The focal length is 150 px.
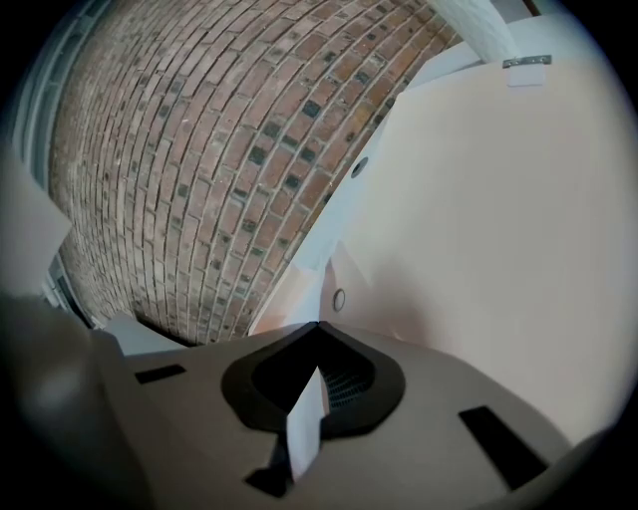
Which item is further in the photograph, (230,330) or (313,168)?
(230,330)

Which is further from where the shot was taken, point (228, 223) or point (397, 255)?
point (228, 223)

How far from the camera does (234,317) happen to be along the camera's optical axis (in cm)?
59.6

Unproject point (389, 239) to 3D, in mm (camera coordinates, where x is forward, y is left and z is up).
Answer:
(139, -68, 10)

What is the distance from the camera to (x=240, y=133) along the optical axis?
311mm

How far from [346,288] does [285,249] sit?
13.60 inches

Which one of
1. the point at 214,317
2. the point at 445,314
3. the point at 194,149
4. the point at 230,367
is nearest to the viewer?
the point at 230,367

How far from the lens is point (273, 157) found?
35.6 cm

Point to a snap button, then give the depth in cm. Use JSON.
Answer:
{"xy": [338, 298], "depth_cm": 18.0}

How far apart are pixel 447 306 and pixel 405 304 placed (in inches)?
1.26

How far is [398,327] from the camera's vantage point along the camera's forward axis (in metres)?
0.095

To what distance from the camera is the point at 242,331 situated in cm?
64.6

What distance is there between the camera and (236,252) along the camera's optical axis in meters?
0.462

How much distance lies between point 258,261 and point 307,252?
20.1 centimetres

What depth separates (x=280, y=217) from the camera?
1.426 feet

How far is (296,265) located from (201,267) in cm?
45.1

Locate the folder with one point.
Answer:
(478, 200)

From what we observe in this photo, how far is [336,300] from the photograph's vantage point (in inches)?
7.18

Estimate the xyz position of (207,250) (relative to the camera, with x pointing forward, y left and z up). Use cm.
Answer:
(44.2, 37.8, -0.2)
